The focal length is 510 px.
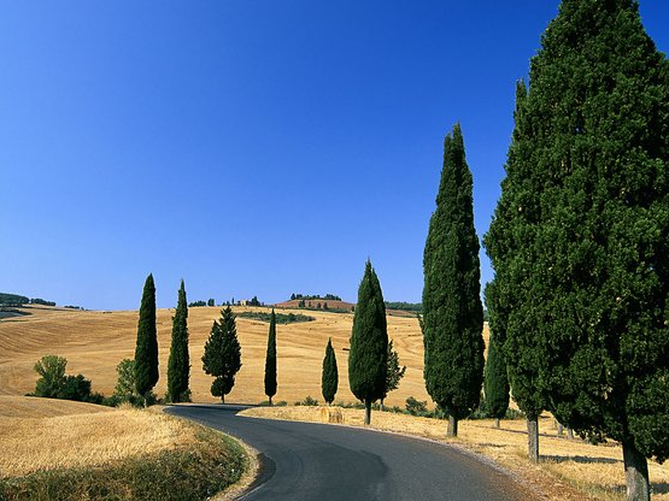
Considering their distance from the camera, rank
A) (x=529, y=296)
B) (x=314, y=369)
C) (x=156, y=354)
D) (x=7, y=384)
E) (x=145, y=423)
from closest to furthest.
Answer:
(x=529, y=296) → (x=145, y=423) → (x=156, y=354) → (x=7, y=384) → (x=314, y=369)

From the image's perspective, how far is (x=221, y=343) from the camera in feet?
191

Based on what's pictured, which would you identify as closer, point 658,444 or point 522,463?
point 658,444

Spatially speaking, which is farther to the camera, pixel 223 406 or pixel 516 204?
pixel 223 406

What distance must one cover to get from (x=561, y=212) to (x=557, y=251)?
0.77 m

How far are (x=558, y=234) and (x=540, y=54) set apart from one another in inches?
185

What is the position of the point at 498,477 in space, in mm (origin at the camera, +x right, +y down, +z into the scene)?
(4036, 5625, 12734)

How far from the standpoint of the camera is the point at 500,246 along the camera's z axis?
1233 centimetres

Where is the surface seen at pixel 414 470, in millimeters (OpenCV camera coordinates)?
(2076, 5793, 13430)

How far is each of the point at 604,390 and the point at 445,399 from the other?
13387mm

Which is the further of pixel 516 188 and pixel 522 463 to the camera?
pixel 522 463

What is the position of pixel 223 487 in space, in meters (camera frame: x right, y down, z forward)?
(-2.53, 5.39, 11.39)

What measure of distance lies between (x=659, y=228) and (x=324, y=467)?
9939 millimetres

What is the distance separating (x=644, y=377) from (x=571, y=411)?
4.98 ft

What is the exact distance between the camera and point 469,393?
22.4 metres

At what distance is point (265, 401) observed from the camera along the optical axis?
59.6 metres

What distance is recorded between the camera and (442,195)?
24650 millimetres

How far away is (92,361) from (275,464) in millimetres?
68887

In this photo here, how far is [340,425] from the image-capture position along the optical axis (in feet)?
93.9

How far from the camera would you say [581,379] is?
9698 millimetres

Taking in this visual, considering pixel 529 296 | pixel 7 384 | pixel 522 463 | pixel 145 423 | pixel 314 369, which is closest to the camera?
pixel 529 296

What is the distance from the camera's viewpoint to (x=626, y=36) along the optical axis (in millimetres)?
10429

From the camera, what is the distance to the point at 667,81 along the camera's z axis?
10.0 meters
